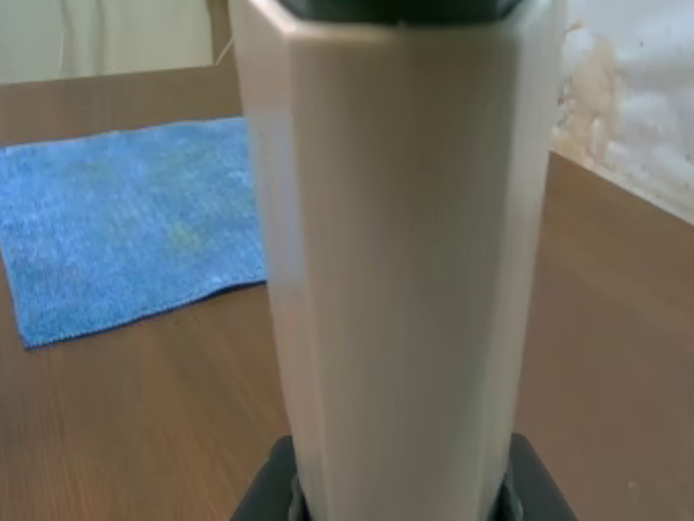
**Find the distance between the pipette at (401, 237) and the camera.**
It's 5.2 cm away.

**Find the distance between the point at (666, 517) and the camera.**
It's 29.4 cm away.

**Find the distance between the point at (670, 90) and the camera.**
It's 53.1 cm away.

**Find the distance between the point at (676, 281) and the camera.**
It's 45.8 cm away.

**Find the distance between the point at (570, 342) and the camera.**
It's 39.8 cm away.

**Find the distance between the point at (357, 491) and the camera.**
It's 6.7 cm away.

